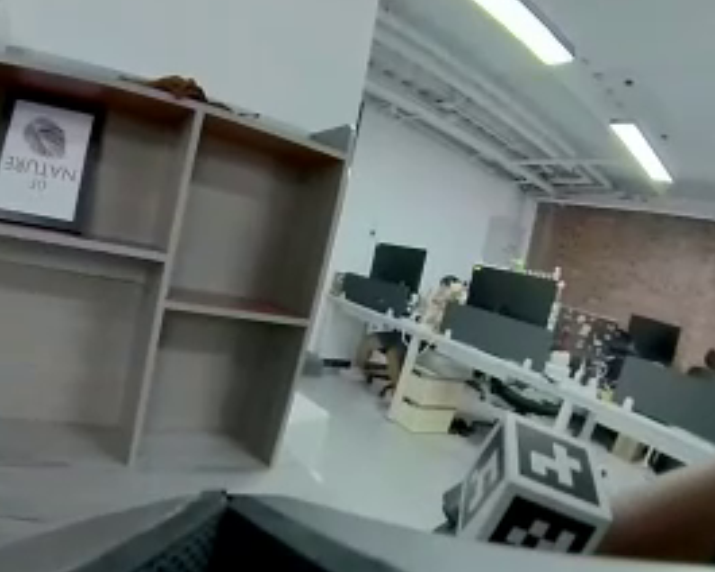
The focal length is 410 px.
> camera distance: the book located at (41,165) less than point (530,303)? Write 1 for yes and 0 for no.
1
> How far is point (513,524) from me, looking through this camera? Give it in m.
0.208
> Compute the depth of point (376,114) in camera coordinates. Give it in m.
3.863
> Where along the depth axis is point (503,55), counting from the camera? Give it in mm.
2862
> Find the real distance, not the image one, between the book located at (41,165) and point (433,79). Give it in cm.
366.8
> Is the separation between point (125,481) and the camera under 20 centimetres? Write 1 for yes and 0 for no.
0
